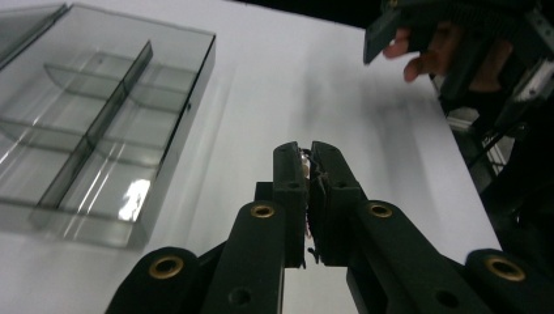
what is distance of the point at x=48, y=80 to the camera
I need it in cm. 23.0 cm.
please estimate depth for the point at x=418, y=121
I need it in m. 0.310 m.
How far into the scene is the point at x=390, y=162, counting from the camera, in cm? 26.4 cm.
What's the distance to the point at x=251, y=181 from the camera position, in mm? 223 mm.
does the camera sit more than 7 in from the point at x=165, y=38 Yes.
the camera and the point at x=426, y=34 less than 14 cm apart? No.
